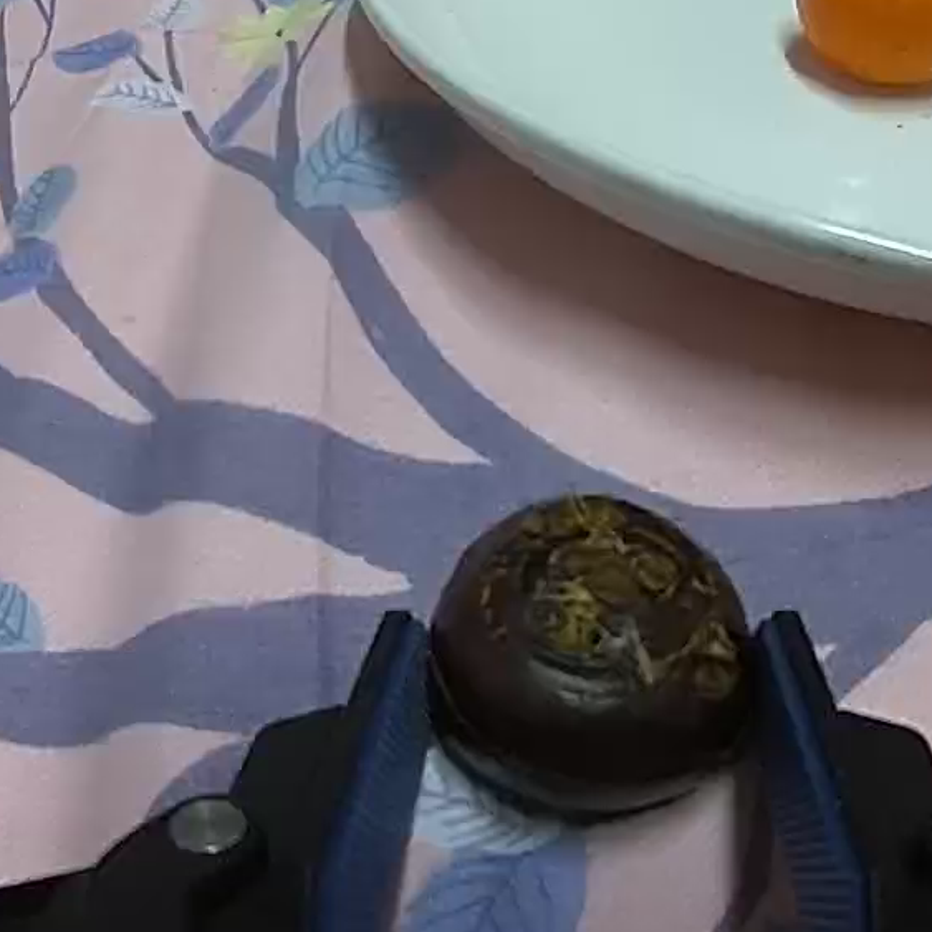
Prompt: Camera distance of the dark round fruit at pixel (590, 674), in cm? Just the number.
Response: 11.0

Prompt: Planning a pinch grasp: is the dark round fruit at pixel (590, 674) narrower than the 2 centimetres finger gap?
Response: No

